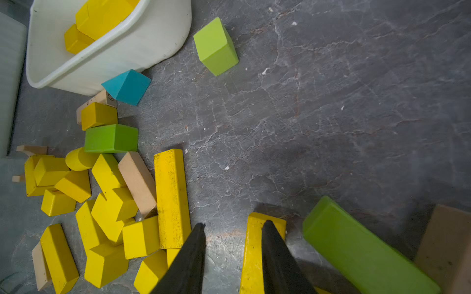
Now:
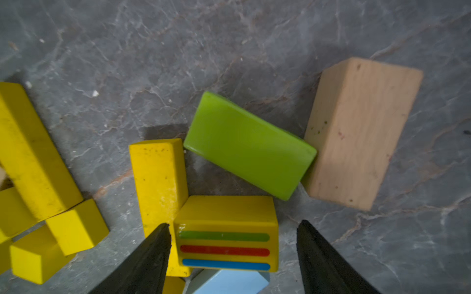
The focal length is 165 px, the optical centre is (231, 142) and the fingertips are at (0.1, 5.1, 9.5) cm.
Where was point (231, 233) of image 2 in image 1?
out of view
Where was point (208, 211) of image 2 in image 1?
out of view
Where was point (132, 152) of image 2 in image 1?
[249, 222]
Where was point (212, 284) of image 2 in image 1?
out of view
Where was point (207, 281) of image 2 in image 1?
out of view
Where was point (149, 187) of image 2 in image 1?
[255, 256]
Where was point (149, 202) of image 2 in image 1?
[252, 268]
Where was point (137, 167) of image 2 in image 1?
[250, 235]
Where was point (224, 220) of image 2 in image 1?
out of view
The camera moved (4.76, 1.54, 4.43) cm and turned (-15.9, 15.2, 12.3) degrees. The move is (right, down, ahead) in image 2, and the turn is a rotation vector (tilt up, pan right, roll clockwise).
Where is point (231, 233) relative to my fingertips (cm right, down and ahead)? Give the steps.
Match in image 1: out of view, so can't triangulate
Depth ≈ 8.5 cm
Right of the camera ≈ 0.0 cm
Down from the camera ≈ 4.4 cm
Offset = (right, down, depth) - fingertips = (0.0, 4.4, 8.5) - (0.1, 5.1, 9.5) = (-0.1, -0.7, -1.0) cm
Would closing now pinch that exact spot? maybe
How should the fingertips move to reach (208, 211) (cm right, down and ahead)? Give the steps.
Match in image 1: out of view, so can't triangulate
Depth ≈ 9.6 cm
Right of the camera ≈ -1.4 cm
Down from the camera ≈ 3.8 cm
Offset = (right, down, depth) - fingertips = (-1.4, 3.8, 9.6) - (0.1, 5.1, 9.5) = (-1.5, -1.3, 0.1) cm
Would closing now pinch that exact spot? maybe
